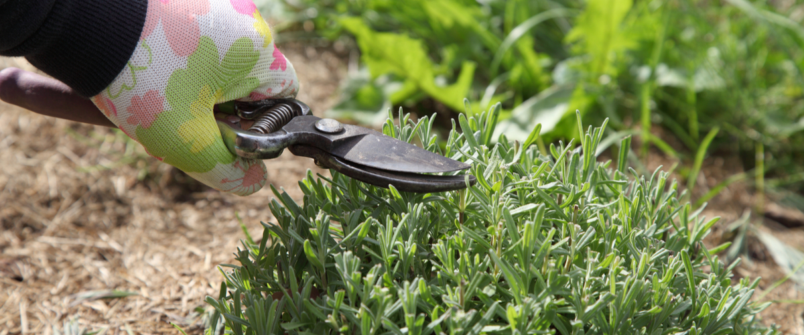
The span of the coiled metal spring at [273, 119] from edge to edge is 1.1cm.
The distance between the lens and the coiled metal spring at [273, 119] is 31.7cm.
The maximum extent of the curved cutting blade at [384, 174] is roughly 8.0cm.
